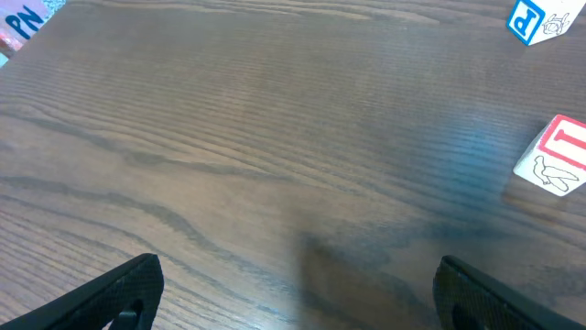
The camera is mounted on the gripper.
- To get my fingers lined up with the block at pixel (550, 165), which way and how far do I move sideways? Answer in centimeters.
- For the block at pixel (550, 165): 14.5 centimeters to the right.
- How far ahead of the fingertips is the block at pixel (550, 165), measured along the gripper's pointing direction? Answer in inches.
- Approximately 3.1 inches.
